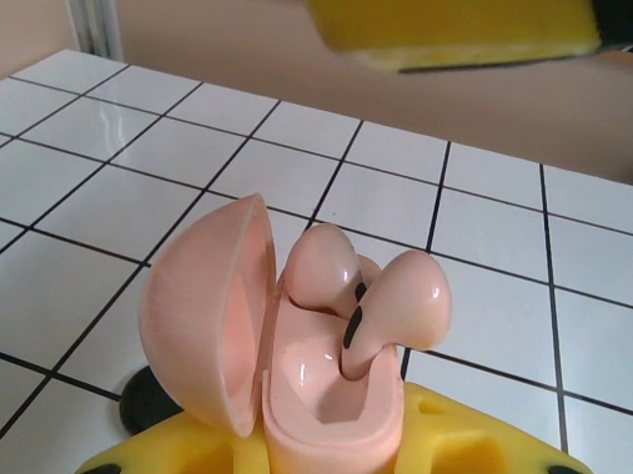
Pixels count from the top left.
the spot at (355, 77) observed depth (centimetres): 60.2
depth diff the spot at (586, 196) - the spot at (331, 427) (centimetres): 42.8
the spot at (249, 74) or the spot at (506, 159) farther away: spot at (249, 74)
closer: the spot at (552, 136) or the spot at (330, 399): spot at (330, 399)
d(the spot at (331, 427), the spot at (506, 159)) (centimetres): 52.2
